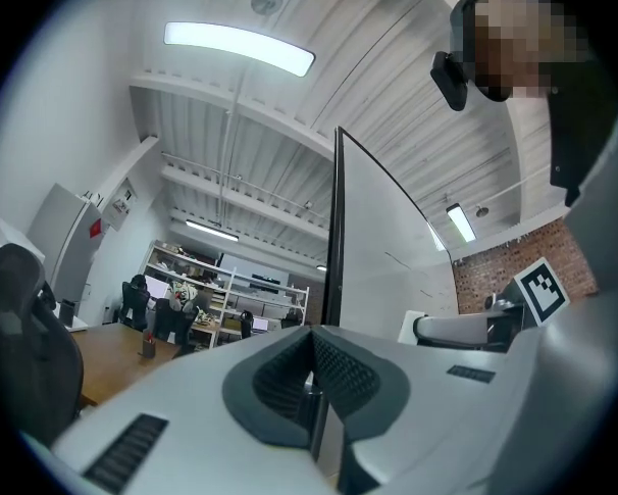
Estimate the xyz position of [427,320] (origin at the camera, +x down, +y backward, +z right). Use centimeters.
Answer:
(8.1, -13.4, 13.0)

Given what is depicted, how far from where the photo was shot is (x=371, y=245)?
0.290m

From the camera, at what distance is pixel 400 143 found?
58.81 inches

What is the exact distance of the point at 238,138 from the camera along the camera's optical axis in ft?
5.557

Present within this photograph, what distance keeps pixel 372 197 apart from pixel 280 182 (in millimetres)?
2305

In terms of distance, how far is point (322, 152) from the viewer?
159.0 cm

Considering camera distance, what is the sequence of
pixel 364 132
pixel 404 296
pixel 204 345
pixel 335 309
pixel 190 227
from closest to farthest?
pixel 335 309, pixel 404 296, pixel 364 132, pixel 204 345, pixel 190 227

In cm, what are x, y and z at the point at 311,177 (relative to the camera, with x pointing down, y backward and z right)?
(-107.8, -222.7, 3.8)

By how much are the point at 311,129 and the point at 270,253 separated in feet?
12.190

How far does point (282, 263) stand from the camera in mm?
4799

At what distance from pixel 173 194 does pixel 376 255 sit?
4.315 m

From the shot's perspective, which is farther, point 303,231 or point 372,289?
point 303,231

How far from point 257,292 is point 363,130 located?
4.472 meters

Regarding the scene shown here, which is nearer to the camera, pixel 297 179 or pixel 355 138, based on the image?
pixel 355 138

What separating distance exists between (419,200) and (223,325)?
4.888 m

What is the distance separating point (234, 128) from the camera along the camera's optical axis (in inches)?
61.34

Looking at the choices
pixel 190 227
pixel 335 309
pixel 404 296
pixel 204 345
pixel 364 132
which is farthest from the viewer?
pixel 190 227

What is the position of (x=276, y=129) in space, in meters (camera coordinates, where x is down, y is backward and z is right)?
(-1.252, -1.373, -0.341)

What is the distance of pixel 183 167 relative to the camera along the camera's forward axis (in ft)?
7.026

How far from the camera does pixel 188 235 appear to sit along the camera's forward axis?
3.664m

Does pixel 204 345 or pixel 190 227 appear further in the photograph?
pixel 190 227

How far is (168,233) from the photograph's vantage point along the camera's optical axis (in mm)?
3549

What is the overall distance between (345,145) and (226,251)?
177.53 inches
